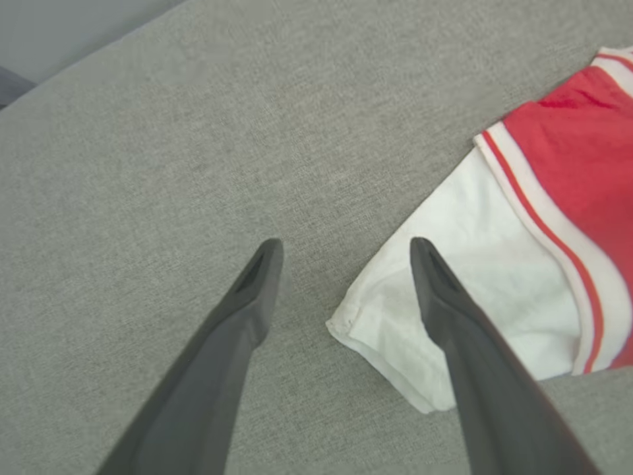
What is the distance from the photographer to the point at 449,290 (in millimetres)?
81

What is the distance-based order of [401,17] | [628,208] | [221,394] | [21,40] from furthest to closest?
[21,40] → [401,17] → [628,208] → [221,394]

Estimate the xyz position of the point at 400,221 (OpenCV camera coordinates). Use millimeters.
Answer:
(44, -9, 166)

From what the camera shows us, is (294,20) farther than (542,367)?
Yes

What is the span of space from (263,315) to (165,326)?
0.123 meters

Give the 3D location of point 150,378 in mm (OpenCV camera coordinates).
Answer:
(-91, 78, 182)

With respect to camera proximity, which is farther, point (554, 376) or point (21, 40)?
point (21, 40)

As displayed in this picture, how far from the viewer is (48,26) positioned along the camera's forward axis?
37.6cm

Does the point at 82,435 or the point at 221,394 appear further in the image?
the point at 82,435

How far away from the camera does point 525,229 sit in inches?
6.13

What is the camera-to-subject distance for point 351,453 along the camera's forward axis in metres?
0.169

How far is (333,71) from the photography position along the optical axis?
17.6 cm

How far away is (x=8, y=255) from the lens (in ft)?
0.658

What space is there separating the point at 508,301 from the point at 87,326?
9.00 inches

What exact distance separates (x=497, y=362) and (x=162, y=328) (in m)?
0.171

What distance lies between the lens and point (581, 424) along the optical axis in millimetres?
157

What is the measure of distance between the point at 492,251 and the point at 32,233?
0.869ft

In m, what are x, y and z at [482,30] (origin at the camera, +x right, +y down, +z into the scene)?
(0.092, -0.115, 0.167)

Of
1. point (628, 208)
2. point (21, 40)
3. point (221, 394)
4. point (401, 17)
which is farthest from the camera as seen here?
point (21, 40)

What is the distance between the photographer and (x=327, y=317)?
17.0 cm

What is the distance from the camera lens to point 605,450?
0.514 feet

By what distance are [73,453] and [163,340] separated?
0.302ft
